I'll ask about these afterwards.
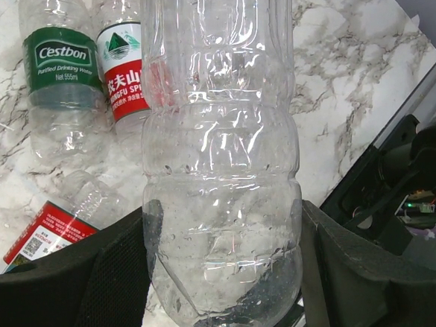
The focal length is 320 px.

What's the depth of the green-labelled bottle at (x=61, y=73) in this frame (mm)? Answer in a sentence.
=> Looking through the camera, the green-labelled bottle at (x=61, y=73) is about 291 mm away.
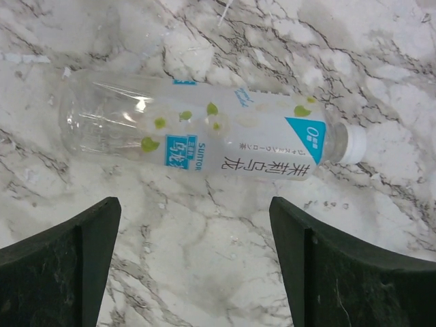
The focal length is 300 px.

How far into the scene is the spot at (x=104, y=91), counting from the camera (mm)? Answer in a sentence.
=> In this image, the depth of the spot at (x=104, y=91) is roughly 187 mm.
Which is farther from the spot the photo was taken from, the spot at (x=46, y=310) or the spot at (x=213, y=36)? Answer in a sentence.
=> Checking the spot at (x=46, y=310) against the spot at (x=213, y=36), the farther from the camera turns out to be the spot at (x=213, y=36).
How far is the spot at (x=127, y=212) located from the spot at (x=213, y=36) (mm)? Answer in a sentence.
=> The spot at (x=127, y=212) and the spot at (x=213, y=36) are 166 mm apart.
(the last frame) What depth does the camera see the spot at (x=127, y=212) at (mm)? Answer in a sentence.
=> The depth of the spot at (x=127, y=212) is 261 mm.
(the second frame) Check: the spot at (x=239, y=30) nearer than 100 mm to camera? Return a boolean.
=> false
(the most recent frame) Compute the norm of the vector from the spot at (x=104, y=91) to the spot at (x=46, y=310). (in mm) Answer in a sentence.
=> From the spot at (x=104, y=91) to the spot at (x=46, y=310) it is 141 mm.
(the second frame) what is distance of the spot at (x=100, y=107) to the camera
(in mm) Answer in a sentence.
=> The spot at (x=100, y=107) lies at roughly 182 mm from the camera.
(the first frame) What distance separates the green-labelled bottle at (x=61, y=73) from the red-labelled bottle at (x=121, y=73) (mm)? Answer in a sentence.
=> Measured point to point, the green-labelled bottle at (x=61, y=73) and the red-labelled bottle at (x=121, y=73) are 50 mm apart.
